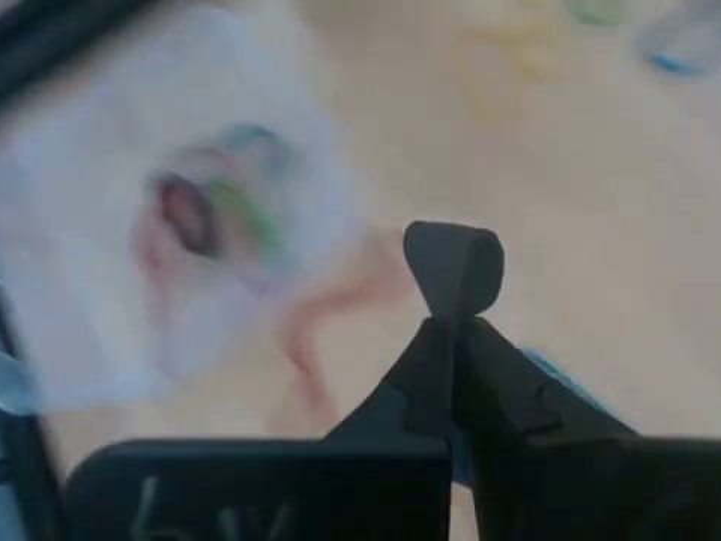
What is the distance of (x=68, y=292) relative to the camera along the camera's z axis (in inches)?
13.08

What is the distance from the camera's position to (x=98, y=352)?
1.027ft

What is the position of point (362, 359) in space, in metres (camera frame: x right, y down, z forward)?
(0.002, 0.049, 0.270)

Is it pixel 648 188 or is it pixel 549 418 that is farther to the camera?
pixel 648 188

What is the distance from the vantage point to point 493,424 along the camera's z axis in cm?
7.0

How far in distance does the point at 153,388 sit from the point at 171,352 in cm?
2.3

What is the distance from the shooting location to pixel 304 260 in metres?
0.296

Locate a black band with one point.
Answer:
(451,262)

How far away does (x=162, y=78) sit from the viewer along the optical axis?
0.368 m

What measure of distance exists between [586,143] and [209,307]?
0.800ft

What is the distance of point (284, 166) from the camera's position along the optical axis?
32.0 cm

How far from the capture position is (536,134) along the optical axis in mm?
283

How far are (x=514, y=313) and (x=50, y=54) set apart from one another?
0.395m

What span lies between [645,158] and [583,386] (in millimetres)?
134

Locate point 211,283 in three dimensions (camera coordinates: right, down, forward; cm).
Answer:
(-9.1, 0.8, 30.6)

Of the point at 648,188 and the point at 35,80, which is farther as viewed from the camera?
the point at 35,80

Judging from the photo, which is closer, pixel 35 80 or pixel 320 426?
pixel 320 426

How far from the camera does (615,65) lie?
28.4cm
